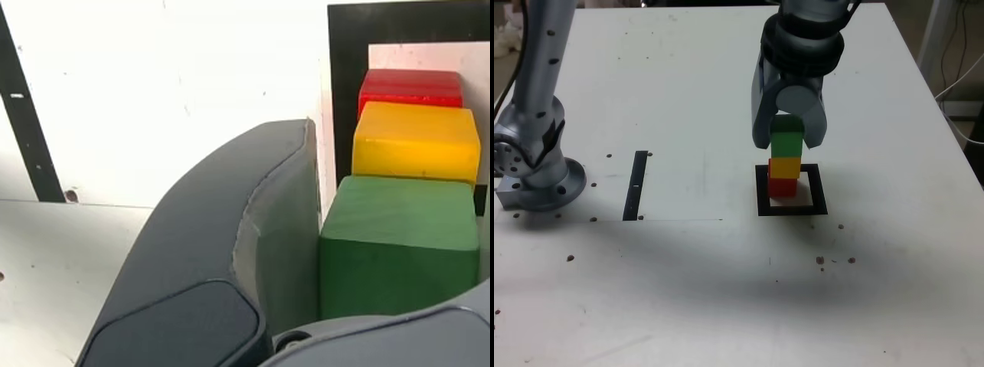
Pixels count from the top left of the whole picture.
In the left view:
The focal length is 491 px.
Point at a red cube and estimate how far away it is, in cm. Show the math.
Location: (412, 88)
Endpoints: (359, 92), (461, 85)
Apparent size = sqrt((461 - 359)^2 + (92 - 85)^2) = 102 px
Actual size ≈ 4.3 cm
Depth = focal length * actual size / apparent size = 491 * 4.3 / 102 = 20.7 cm
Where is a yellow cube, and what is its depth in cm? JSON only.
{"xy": [415, 139], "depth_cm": 15.8}
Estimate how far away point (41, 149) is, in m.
0.286
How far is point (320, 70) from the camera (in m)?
0.233
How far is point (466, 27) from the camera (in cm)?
21.2
